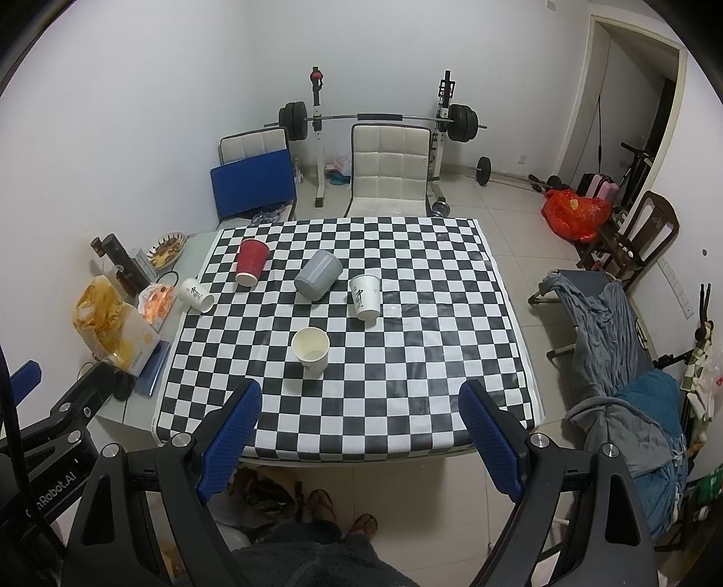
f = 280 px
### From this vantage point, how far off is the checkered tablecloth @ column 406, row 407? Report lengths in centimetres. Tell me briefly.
The camera is 53.3 cm from the checkered tablecloth @ column 406, row 407.

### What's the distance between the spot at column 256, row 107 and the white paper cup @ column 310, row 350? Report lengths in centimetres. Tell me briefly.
214.0 cm or so.

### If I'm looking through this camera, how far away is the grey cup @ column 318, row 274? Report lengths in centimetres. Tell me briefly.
Close to 64.2 cm.

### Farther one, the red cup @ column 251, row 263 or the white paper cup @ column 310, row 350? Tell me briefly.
I'd go with the red cup.

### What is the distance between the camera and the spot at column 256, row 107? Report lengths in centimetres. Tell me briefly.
About 168.0 cm from the camera.

